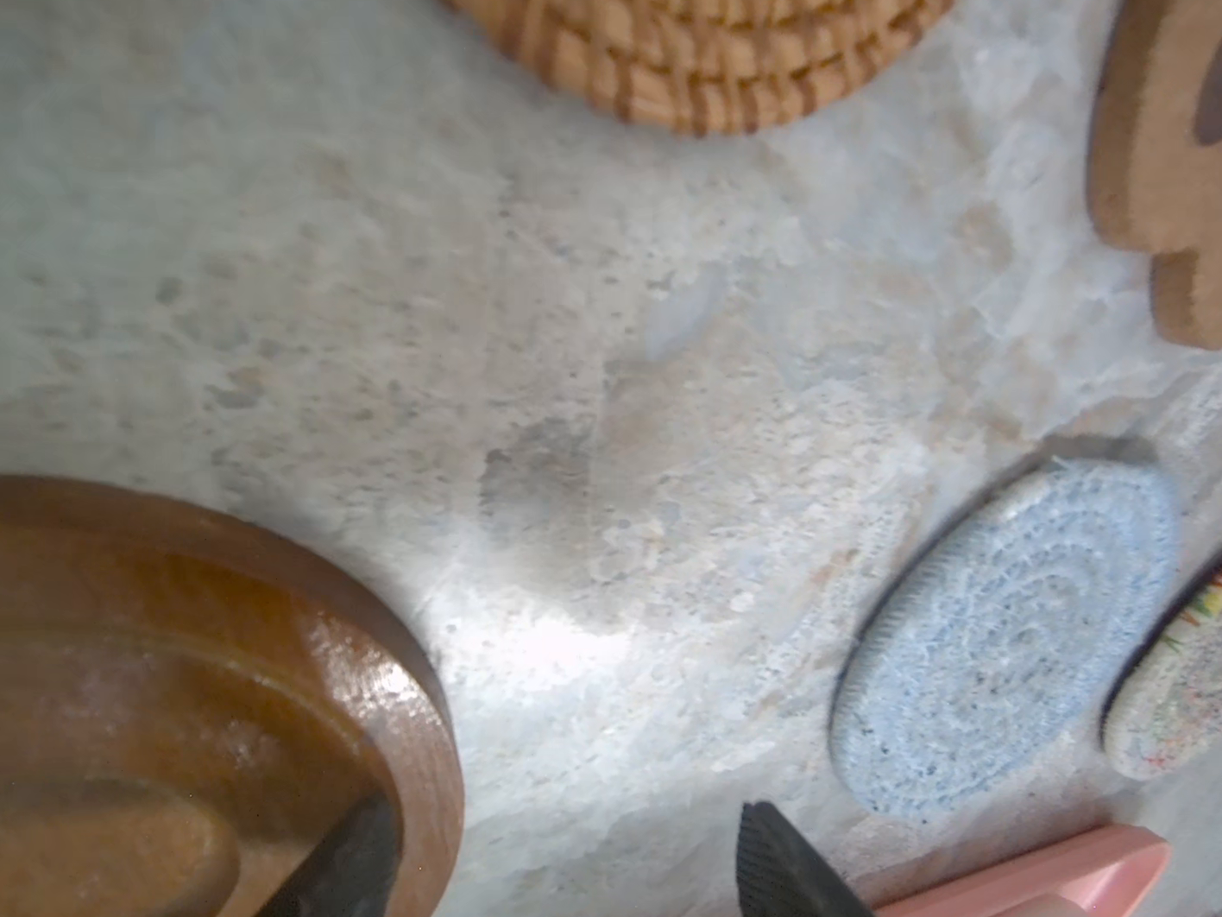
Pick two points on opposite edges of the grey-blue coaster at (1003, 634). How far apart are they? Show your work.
Physical size ≈ 10.7 cm
Edge pixels: (841, 779), (1171, 482)
Size in pixels = √((1171 - 841)² + (779 - 482)²) = 444 px
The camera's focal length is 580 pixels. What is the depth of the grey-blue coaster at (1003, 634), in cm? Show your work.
Depth = focal length × physical size / size in pixels = 580 × 10.7 / 444 = 14.0 cm
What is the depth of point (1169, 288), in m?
0.12
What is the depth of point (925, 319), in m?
0.10
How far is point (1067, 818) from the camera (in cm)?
23.7
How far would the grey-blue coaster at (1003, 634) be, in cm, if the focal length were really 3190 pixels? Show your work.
Depth = focal length × physical size / size in pixels = 3190 × 10.7 / 444 = 76.9 cm
